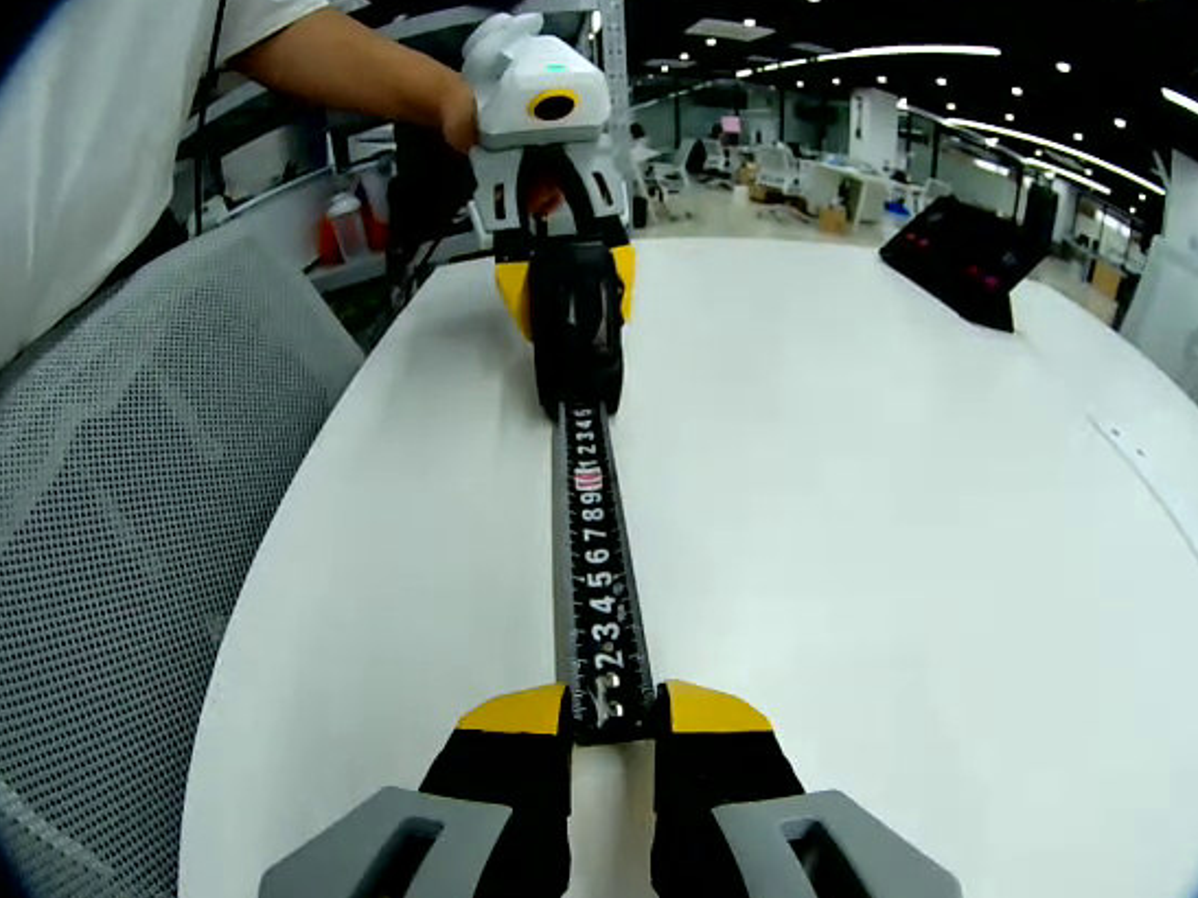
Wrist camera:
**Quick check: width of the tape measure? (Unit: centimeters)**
2.6 centimetres

